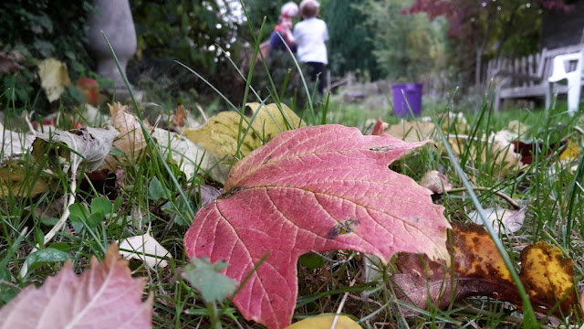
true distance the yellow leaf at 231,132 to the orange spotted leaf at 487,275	200mm
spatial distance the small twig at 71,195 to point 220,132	122mm
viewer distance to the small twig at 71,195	296mm
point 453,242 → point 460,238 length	4mm
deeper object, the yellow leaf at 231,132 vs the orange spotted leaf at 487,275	the yellow leaf
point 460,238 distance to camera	262mm
